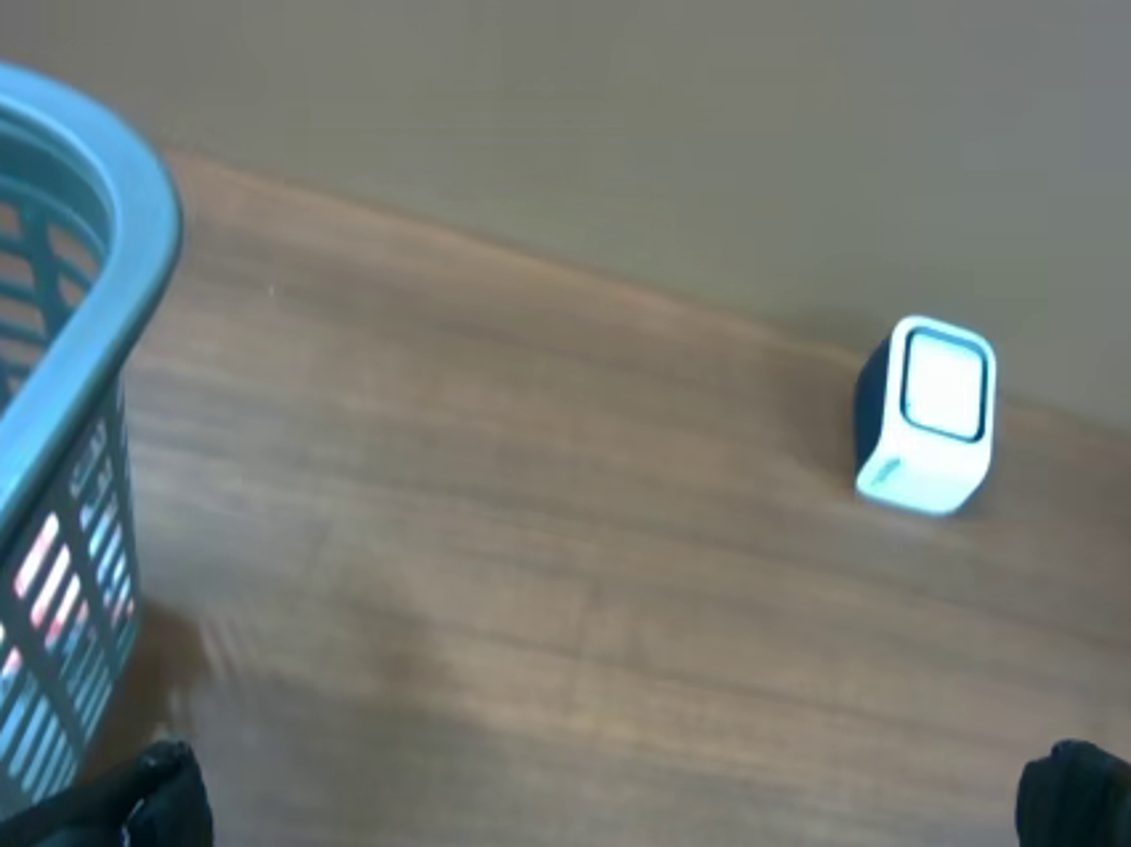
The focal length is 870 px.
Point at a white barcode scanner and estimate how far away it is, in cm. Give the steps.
Pixel: (927, 375)
Opposite edges: (925, 317), (925, 511)
Size in the image = 511 − 317 = 194 px
Actual size ≈ 14.5 cm
Distance = focal length × actual size ÷ size in the image = 870 × 14.5 ÷ 194 = 65.0 cm
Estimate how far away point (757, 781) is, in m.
0.510
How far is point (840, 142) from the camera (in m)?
0.589
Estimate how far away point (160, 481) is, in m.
0.505
